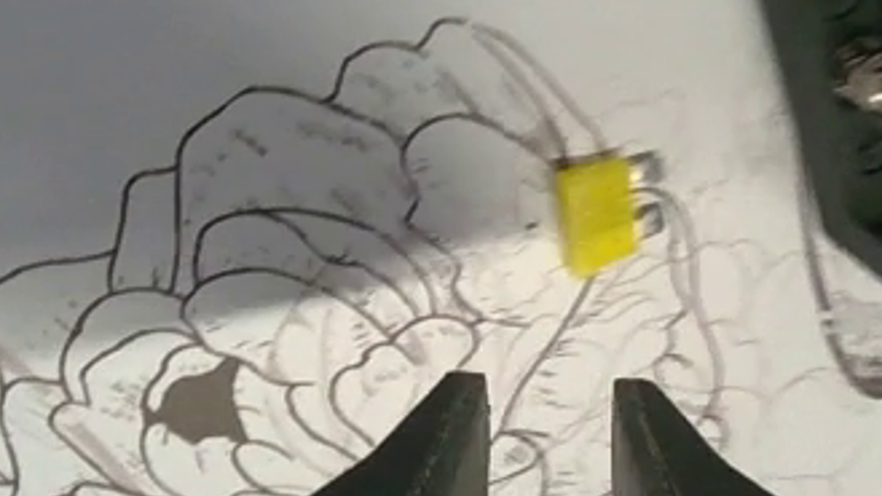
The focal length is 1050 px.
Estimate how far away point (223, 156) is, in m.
0.147
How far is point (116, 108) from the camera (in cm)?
13.8
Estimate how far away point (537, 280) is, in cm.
17.8
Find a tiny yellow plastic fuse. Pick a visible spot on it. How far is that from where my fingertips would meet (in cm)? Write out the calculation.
Where the fingertips would meet: pixel (514, 395), depth ~ 15.0 cm
Tiny yellow plastic fuse: pixel (596, 186), depth ~ 17.1 cm
Forward = object depth - fingertip depth = 17.1 - 15.0 = 2.1 cm
Right of the fingertips ~ 1.2 cm
Down from the fingertips ~ -3.1 cm
Total distance = sqrt(forward**2 + right**2 + down**2) = sqrt(2.1**2 + 1.2**2 + (-3.1)**2) = 3.9 cm
